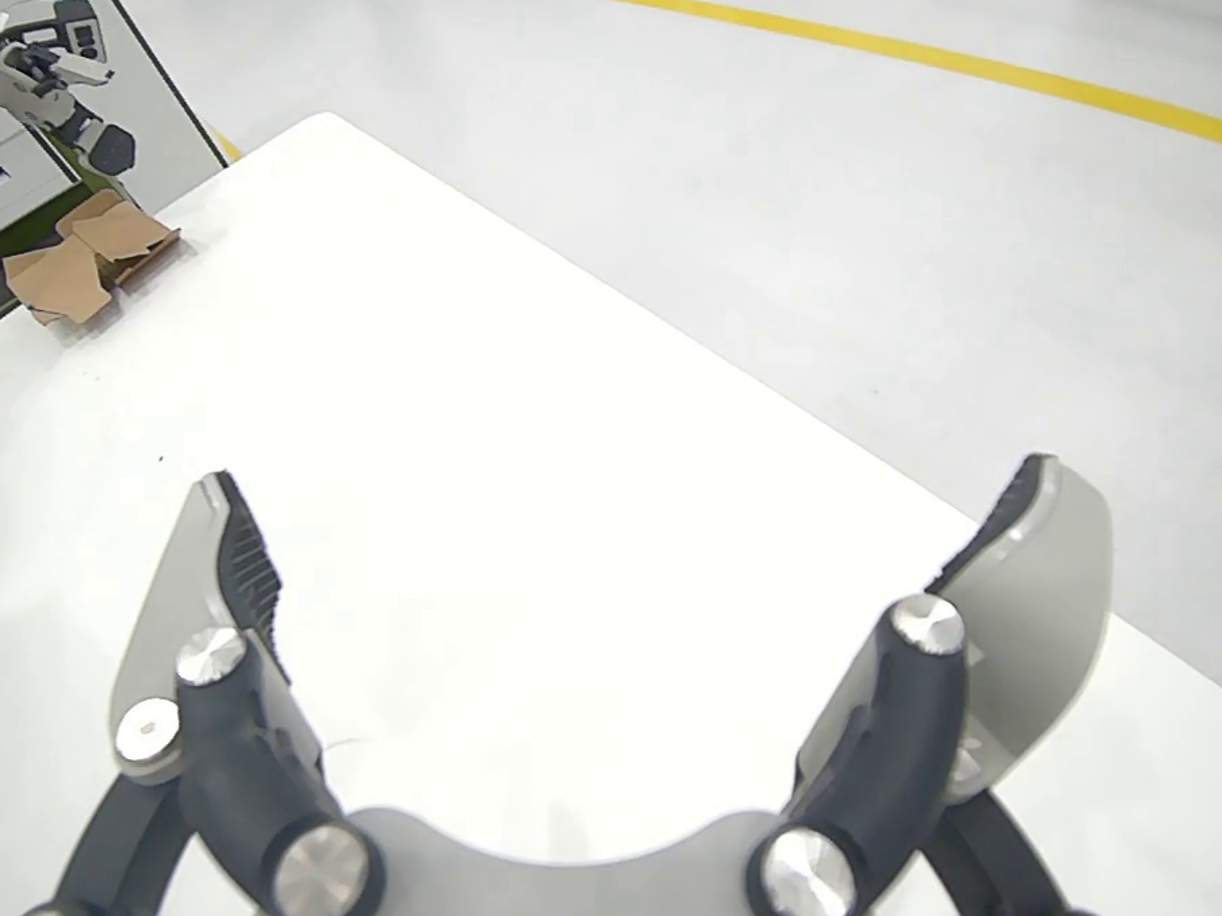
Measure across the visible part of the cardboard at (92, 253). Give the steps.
True span: about 13.8 cm
Edges: (26, 306), (144, 212)
Span in pixels = sqrt((144 - 26)^2 + (306 - 212)^2) = 151 px
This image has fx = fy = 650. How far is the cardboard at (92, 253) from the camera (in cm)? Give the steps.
Distance from the camera = focal length * true span / span in pixels = 650 * 13.8 / 151 = 59.4 cm
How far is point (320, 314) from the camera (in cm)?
51.7
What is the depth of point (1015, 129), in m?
1.453
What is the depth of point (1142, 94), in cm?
145.2
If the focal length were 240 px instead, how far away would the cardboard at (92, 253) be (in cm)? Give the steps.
Distance from the camera = focal length * true span / span in pixels = 240 * 13.8 / 151 = 21.9 cm
